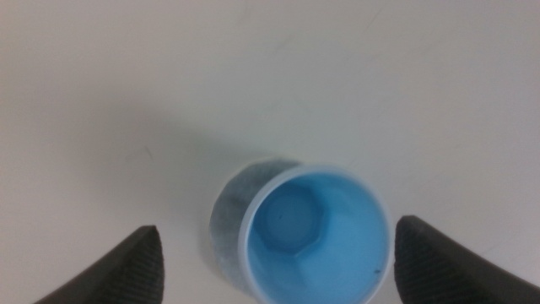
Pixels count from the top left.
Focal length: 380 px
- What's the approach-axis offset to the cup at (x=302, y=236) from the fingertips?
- About 112 millimeters
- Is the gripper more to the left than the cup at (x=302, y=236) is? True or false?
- True
